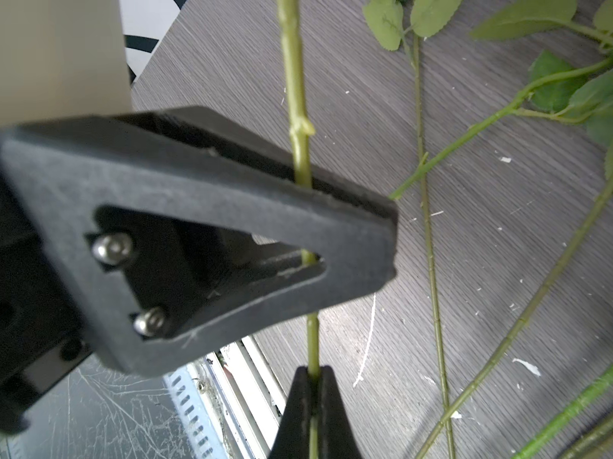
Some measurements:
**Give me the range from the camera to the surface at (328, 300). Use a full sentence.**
From the lens, the surface at (328, 300) is about 6.2 centimeters away.

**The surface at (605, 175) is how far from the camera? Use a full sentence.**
In camera coordinates, the surface at (605, 175) has a depth of 16.1 centimeters.

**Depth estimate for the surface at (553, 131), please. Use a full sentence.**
The surface at (553, 131) is at a depth of 17.5 centimeters.

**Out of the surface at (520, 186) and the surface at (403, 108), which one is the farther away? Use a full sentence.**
Out of the surface at (520, 186) and the surface at (403, 108), the one further from the camera is the surface at (403, 108).

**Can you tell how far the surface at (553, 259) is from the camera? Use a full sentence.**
Judging by eye, the surface at (553, 259) is 16.9 centimeters from the camera.

